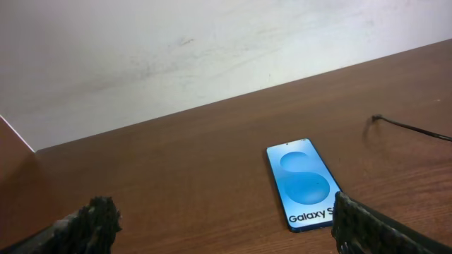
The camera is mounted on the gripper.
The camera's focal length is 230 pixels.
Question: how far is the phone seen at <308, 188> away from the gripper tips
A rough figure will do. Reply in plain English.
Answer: Looks like 23 centimeters.

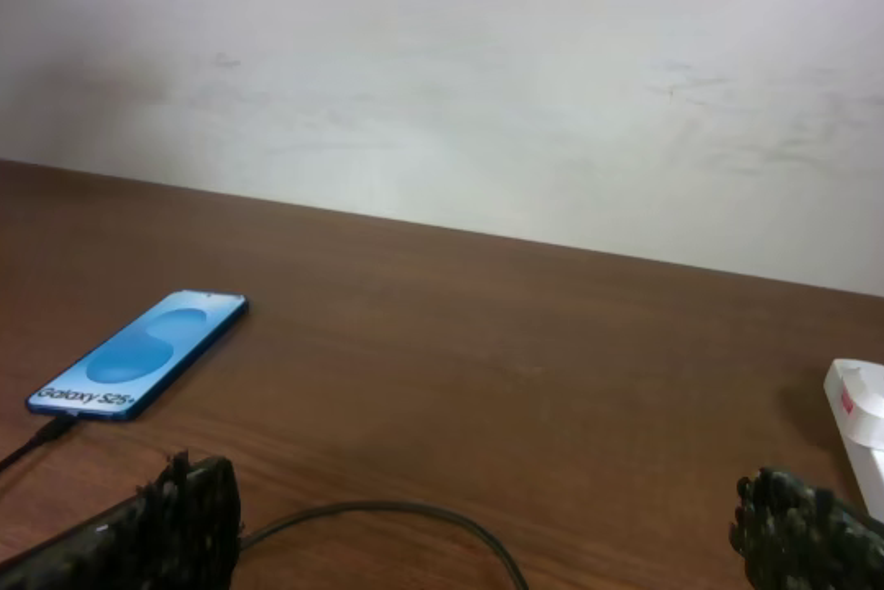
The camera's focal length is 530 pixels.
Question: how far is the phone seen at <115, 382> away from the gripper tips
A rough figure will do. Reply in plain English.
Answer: Looks like 38 centimeters.

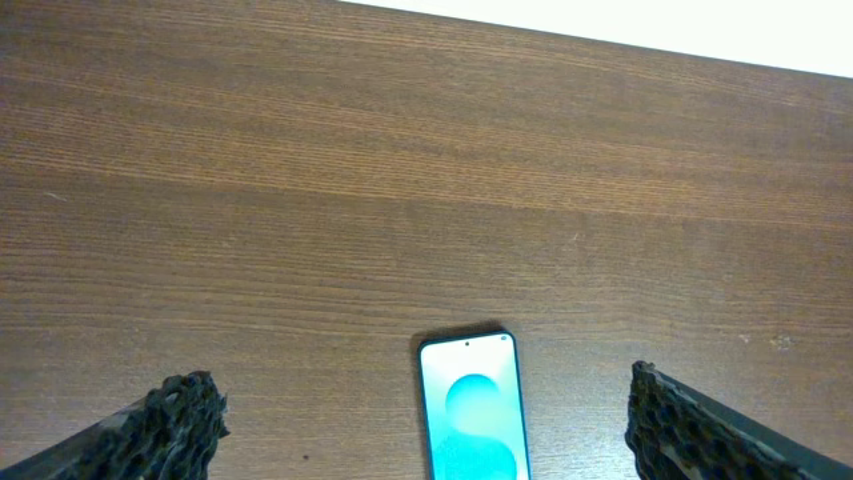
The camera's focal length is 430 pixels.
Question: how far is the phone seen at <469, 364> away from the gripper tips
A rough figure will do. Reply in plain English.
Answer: Looks like 24 centimeters.

